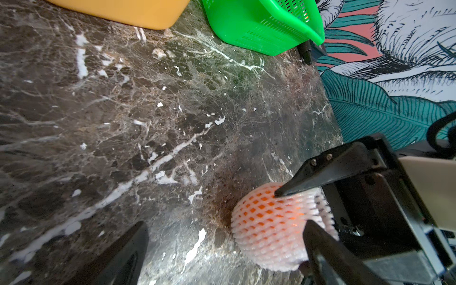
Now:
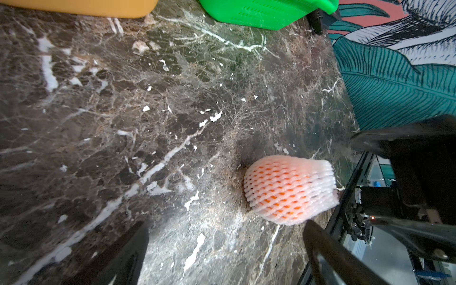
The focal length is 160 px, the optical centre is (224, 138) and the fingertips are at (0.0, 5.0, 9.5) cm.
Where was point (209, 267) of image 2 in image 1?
[208, 265]
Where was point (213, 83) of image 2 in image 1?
[219, 91]
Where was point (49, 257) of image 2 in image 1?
[59, 229]
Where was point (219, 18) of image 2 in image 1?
[225, 40]
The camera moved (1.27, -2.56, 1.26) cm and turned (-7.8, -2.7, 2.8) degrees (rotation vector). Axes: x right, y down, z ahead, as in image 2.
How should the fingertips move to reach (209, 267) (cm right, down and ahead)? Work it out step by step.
Match in image 1: (208, 265)
Lens distortion: small
Without the rotation = (208, 265) rotated by (7.8, 2.7, -2.8) degrees = (222, 233)
Parallax in y = 233 − 267 = -34 px
Pixels from centre = 233 − 138 = 95 px
Depth = (focal length × move down − pixels from centre × move ahead) / parallax = (160 × (-2.56) − 95 × 1.26) / (-34) = (-409.6 − 119.7) / (-34) = -529.3 / (-34) = 15.6 cm
Right of the camera ≈ -1.4 cm
Down from the camera ≈ 11.9 cm
From the fingertips = (right, down, depth) − fingertips = (-1.4, 11.9, 15.6) − (0.0, 5.0, 9.5) = (-1.4, 6.9, 6.1) cm
Would closing now pinch that exact spot? no
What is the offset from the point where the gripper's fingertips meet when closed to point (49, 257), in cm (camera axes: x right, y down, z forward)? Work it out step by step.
Match in image 1: (59, 229)
Lens distortion: small
Without the rotation = (59, 229) rotated by (7.8, 2.7, -2.8) degrees = (87, 206)
Parallax in y = 206 − 257 = -51 px
Pixels from centre = 206 − 138 = 68 px
Depth = (focal length × move down − pixels from centre × move ahead) / parallax = (160 × (-2.56) − 68 × 1.26) / (-51) = (-409.6 − 85.68) / (-51) = -495.28 / (-51) = 9.7 cm
Right of the camera ≈ -10.7 cm
Down from the camera ≈ 6.9 cm
From the fingertips = (right, down, depth) − fingertips = (-10.7, 6.9, 9.7) − (0.0, 5.0, 9.5) = (-10.7, 1.9, 0.2) cm
Would closing now pinch that exact spot? no
